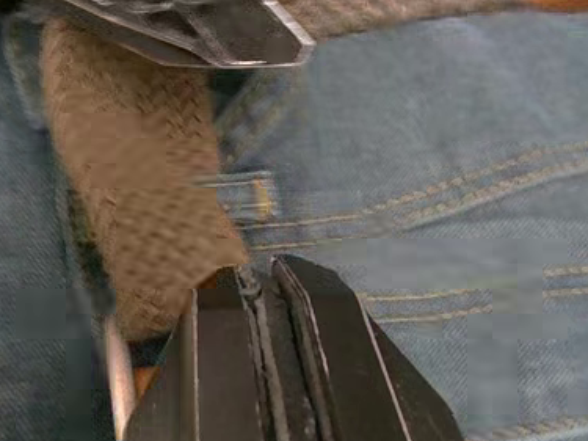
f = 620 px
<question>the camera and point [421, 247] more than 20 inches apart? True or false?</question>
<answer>False.</answer>
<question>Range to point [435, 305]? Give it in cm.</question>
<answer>Close to 17.2 centimeters.</answer>
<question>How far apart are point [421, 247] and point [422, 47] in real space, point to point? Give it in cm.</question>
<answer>They're about 7.4 centimeters apart.</answer>
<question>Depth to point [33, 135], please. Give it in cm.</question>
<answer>16.6 centimeters from the camera.</answer>
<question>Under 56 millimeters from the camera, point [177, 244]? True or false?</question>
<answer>False.</answer>
